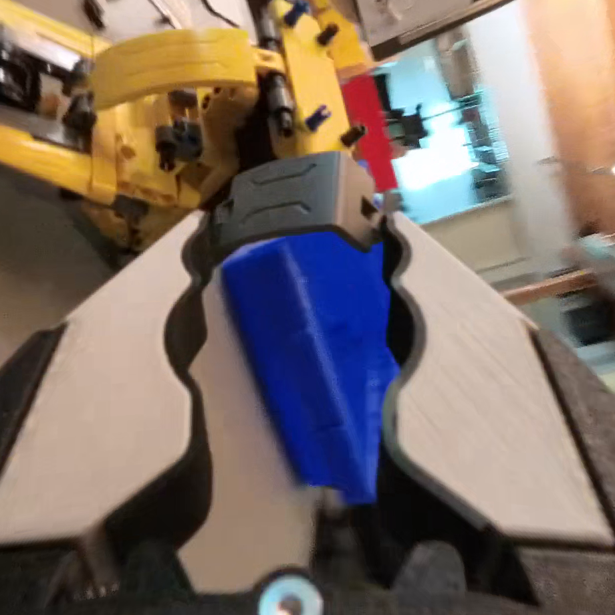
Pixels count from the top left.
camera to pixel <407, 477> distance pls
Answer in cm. 7.3 centimeters
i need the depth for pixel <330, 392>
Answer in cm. 37.0 centimeters
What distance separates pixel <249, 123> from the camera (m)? 0.186 meters
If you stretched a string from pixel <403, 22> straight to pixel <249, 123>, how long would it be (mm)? 439 millimeters
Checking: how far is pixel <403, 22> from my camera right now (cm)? 53.9 centimeters
